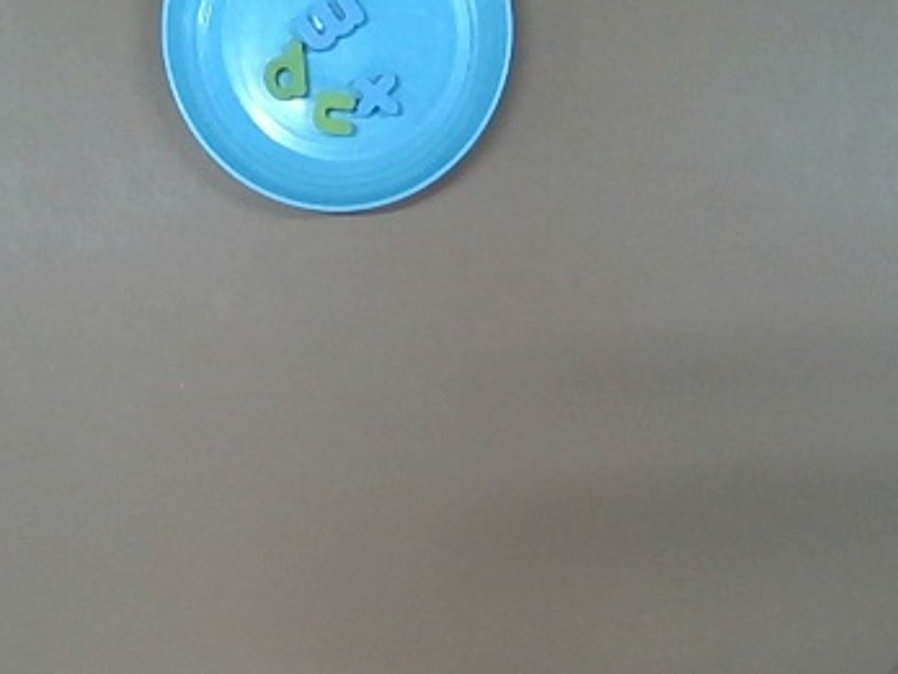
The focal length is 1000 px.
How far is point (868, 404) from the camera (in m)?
0.625
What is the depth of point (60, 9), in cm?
58.9
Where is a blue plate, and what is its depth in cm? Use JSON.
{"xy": [339, 9], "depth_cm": 58.1}
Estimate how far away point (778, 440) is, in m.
0.629
